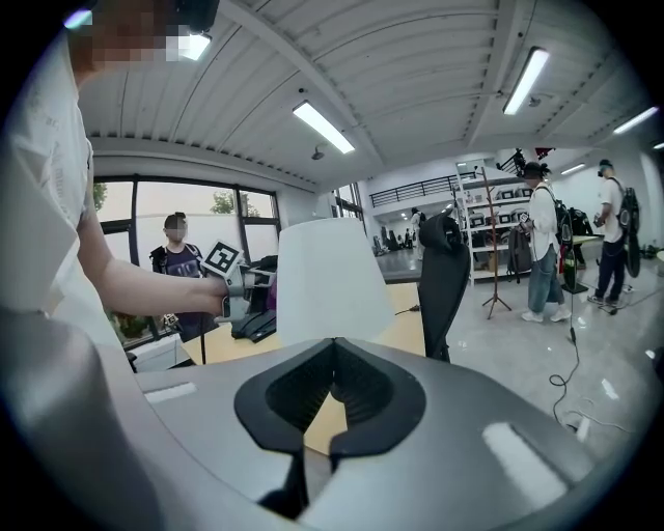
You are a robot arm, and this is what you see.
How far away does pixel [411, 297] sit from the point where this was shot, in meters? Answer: 0.758 m.
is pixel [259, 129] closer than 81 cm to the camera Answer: Nope.
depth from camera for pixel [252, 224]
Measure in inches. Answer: 108.8 in.
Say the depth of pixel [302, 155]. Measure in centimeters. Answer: 253.8 cm.
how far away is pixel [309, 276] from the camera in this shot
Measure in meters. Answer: 0.191 m.
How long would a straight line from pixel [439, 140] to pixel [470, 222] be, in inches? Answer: 70.4 in.
